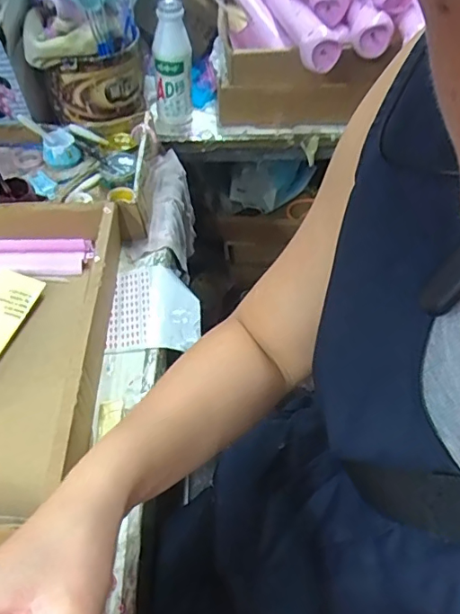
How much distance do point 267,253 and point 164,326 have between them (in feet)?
1.620

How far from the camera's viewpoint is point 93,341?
44.0cm

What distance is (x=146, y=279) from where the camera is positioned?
545mm

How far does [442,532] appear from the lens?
0.778 ft

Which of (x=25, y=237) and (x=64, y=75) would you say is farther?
(x=64, y=75)

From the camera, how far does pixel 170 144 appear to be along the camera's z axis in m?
0.732

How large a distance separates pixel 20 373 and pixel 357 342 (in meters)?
0.313

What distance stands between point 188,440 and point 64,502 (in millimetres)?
91

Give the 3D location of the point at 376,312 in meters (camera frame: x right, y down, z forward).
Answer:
(0.076, 0.003, 0.267)

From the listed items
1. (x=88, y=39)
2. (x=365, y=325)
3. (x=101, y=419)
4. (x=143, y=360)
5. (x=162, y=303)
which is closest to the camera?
(x=365, y=325)

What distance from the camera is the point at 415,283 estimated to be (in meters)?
0.248

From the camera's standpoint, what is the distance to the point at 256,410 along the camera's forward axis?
14.85 inches

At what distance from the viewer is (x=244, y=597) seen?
407mm

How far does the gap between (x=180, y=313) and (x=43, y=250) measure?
0.165m

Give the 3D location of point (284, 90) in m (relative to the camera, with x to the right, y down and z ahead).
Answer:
(0.073, -0.290, 0.715)

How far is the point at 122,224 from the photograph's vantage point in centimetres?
57.1

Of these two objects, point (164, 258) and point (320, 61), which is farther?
point (320, 61)

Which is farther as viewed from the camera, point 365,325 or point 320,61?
point 320,61

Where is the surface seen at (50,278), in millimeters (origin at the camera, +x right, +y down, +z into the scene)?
(-190, -30, 539)

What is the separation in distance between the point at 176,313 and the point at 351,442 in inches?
10.87

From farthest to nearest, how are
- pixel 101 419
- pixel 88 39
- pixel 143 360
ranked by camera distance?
pixel 88 39 > pixel 143 360 > pixel 101 419

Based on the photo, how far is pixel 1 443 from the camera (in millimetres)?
410

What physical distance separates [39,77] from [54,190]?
0.513ft
